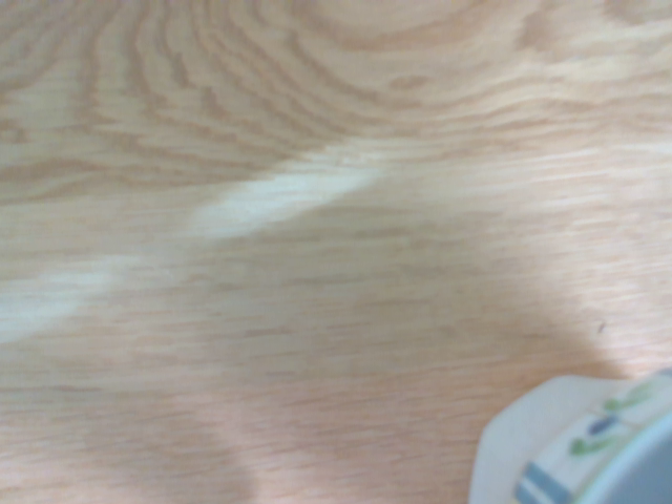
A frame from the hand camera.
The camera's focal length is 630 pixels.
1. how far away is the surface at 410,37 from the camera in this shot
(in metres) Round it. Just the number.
0.18
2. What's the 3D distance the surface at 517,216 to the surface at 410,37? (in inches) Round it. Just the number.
2
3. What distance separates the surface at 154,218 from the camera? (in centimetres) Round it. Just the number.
17
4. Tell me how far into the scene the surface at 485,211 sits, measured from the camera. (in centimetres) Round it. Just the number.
18
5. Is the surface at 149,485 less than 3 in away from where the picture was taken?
no
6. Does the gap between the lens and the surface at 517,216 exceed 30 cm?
no
